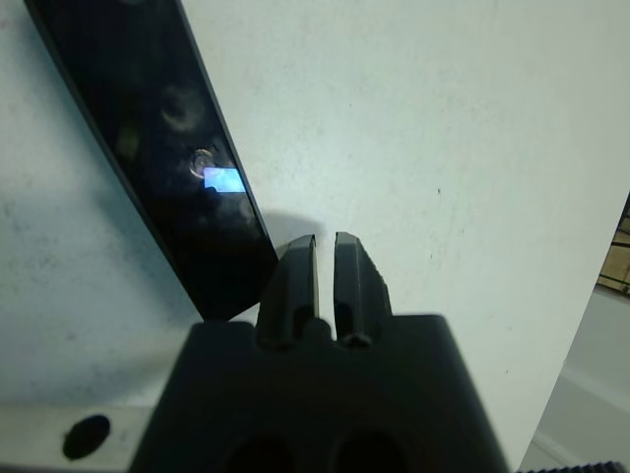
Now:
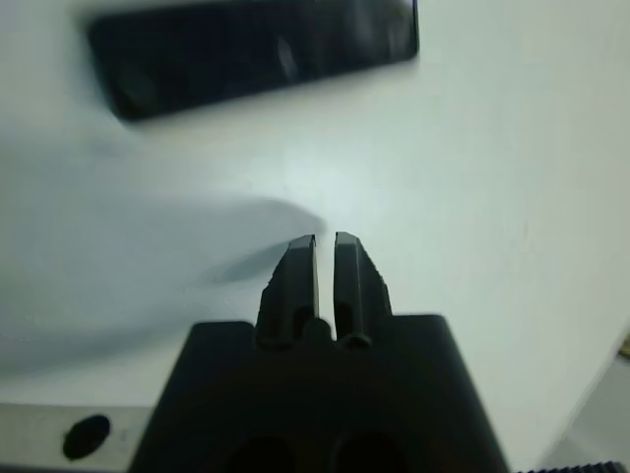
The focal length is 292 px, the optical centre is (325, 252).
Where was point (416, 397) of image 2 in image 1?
on the gripper
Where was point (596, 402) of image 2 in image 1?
[584, 333]
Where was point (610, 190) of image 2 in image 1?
[542, 137]
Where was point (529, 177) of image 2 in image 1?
[431, 145]
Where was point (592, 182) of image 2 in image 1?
[516, 133]
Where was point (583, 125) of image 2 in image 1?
[488, 68]
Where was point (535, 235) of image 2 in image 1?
[458, 207]
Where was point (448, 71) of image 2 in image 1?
[261, 27]
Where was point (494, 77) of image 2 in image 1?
[340, 24]
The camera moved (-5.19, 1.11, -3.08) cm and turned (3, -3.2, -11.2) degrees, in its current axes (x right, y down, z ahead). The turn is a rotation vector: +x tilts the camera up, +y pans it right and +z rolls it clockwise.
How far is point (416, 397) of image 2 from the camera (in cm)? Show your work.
Same point in image 1: it moves with the camera, so can't triangulate
Depth by eye ≈ 4.8 cm
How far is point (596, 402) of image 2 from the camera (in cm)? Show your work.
Same point in image 1: (584, 333)
Lens distortion: too large to triangulate
Depth by eye ≈ 185.5 cm
